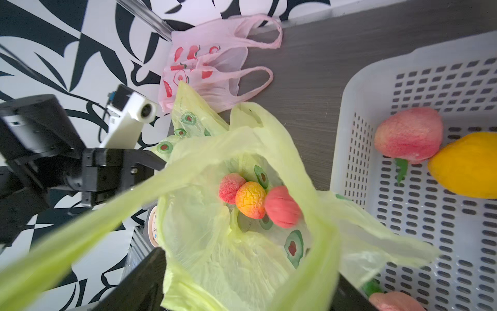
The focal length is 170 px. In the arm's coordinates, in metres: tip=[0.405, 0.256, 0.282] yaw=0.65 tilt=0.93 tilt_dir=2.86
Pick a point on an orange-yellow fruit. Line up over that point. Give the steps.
Orange-yellow fruit: at (251, 198)
Where the gripper would land: (336, 220)
Offset right in the picture ≈ -0.104 m
Offset up in the picture ≈ 0.033 m
Picture right, in the arm's axes = (cos(yaw), sin(yaw)) = (cos(0.65), sin(0.65)) = (0.796, 0.605)
Picture up, in the arm's axes = (-sin(yaw), cos(yaw)) = (-0.605, 0.796)
Move = offset right × picture right + offset up × picture up = -0.104 × (0.796, 0.605) + 0.033 × (-0.605, 0.796) = (-0.103, -0.037) m
Goal = tip + move = (0.405, 0.256) + (-0.103, -0.037) = (0.302, 0.219) m
Length of the move = √((-0.103)² + (-0.037)²) = 0.109 m
Lined up before moving (within 0.02 m)? 0.109 ≥ 0.02, so no
